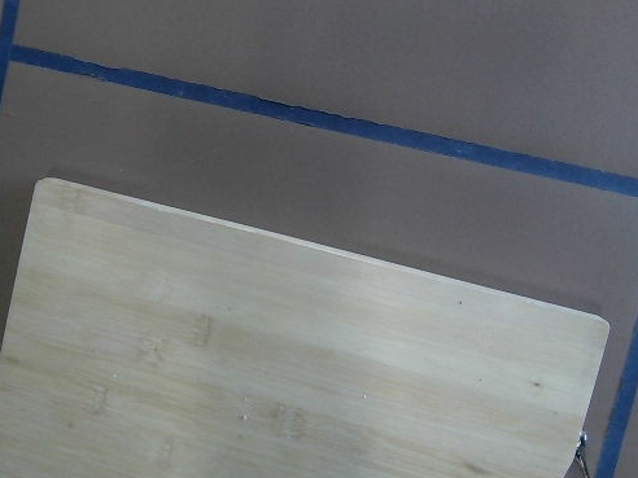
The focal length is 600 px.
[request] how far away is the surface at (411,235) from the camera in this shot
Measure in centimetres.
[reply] 35.0
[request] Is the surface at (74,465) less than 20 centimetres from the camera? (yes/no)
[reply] No
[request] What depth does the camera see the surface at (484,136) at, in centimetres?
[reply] 34.2
